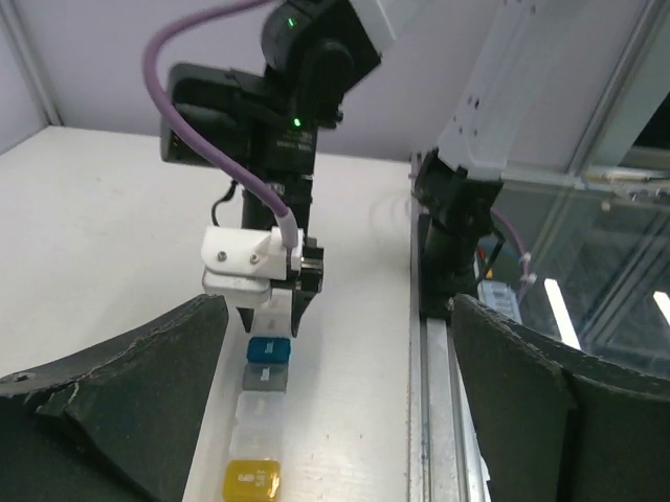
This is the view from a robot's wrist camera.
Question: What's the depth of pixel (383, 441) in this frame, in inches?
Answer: 13.9 inches.

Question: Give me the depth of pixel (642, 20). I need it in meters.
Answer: 0.586 meters.

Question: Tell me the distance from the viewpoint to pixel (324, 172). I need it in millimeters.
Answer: 694 millimeters.

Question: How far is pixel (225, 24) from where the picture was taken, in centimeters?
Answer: 67.4 centimeters.

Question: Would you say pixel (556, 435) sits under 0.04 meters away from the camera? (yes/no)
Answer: No.

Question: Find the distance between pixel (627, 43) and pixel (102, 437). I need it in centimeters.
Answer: 80.3 centimeters.

